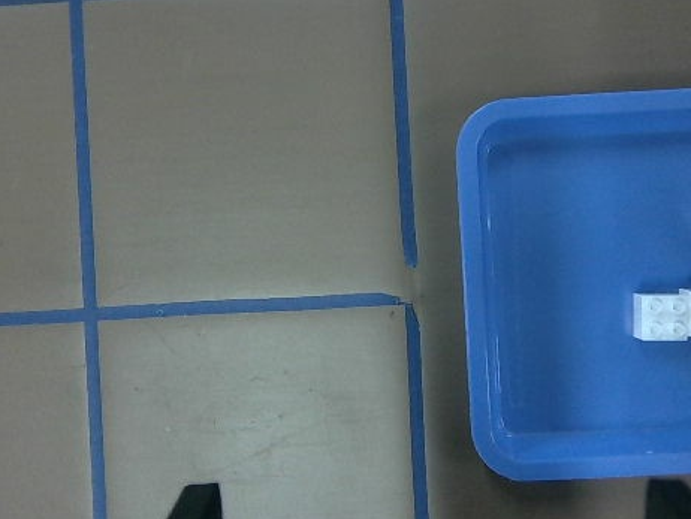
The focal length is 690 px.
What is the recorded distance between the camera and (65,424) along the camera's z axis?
0.541 meters

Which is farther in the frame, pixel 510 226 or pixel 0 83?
pixel 0 83

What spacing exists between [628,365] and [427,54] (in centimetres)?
27.5

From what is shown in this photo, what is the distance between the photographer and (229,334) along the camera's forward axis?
52.8 cm

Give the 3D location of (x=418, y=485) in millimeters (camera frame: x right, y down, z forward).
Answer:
(54, 168, 519)

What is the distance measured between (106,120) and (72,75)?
0.043m

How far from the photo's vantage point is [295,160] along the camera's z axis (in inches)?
20.48

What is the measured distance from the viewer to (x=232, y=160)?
20.64 inches

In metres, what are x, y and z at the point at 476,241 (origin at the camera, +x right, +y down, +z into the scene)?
(0.091, -0.013, 0.479)

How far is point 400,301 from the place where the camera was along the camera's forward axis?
20.31 inches

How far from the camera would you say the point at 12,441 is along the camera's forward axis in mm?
544

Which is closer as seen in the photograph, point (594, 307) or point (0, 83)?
point (594, 307)

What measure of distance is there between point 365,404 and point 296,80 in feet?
0.815

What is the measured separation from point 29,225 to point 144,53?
15.7 centimetres

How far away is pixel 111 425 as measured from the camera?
1.765ft

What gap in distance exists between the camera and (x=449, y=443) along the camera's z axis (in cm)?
51.5

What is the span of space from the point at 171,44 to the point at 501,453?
15.20 inches

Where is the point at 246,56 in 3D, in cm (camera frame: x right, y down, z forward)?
(-7.5, -15.3, 52.1)

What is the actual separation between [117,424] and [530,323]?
0.319 meters

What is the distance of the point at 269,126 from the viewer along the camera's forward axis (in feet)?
1.710
